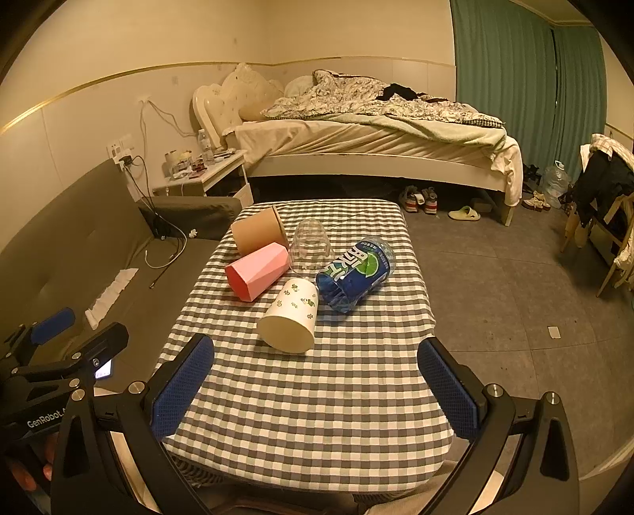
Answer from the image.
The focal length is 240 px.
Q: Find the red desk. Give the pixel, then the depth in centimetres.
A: I don't see any red desk in this image.
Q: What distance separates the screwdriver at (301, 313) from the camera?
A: No screwdriver in view, so I can't say.
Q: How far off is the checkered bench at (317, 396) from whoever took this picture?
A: Approx. 25.6 centimetres.
